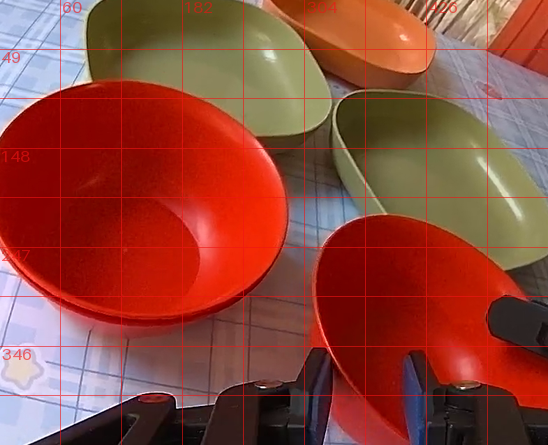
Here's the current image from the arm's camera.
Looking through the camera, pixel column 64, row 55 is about 11.8in away.
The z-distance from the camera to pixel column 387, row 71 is 14.0in.
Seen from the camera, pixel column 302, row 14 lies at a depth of 17.0in.
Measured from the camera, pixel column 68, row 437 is 3.1in away.
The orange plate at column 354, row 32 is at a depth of 17.5in.
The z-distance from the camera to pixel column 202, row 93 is 12.4in.
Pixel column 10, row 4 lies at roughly 12.4in from the camera.
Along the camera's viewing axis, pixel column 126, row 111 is 8.8in out.
